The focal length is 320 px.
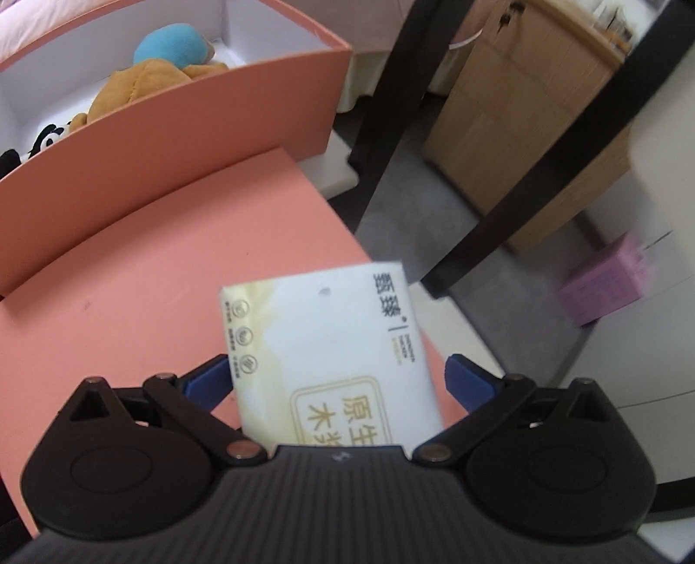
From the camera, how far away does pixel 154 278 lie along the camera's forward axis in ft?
0.61

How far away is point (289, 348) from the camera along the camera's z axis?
0.12 metres

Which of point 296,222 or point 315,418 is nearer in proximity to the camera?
point 315,418

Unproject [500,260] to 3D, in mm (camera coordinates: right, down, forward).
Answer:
(438, -52, 796)

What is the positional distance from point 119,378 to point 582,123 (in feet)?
0.97

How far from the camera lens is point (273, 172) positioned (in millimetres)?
236

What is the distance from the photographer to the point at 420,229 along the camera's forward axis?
787 mm

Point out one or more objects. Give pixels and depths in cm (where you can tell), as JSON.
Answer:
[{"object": "black-and-white plush", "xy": [48, 139]}, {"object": "salmon box lid", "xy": [130, 282], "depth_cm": 18.1}, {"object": "purple box", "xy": [608, 282], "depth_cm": 62.3}, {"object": "wooden cabinet", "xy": [521, 122], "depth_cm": 54.3}]

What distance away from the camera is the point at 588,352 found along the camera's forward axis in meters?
0.60

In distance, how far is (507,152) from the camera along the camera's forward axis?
24.52 inches

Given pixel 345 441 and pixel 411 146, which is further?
pixel 411 146

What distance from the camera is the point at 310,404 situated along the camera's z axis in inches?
4.65

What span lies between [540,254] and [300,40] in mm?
890

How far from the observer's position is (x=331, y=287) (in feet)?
0.45

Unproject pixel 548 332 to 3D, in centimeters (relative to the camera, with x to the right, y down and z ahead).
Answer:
(57.2, 14.3, 73.9)

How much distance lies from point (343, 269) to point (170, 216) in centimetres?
14.2

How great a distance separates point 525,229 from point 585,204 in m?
0.20

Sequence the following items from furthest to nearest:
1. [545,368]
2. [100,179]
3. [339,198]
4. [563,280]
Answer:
[563,280], [545,368], [339,198], [100,179]
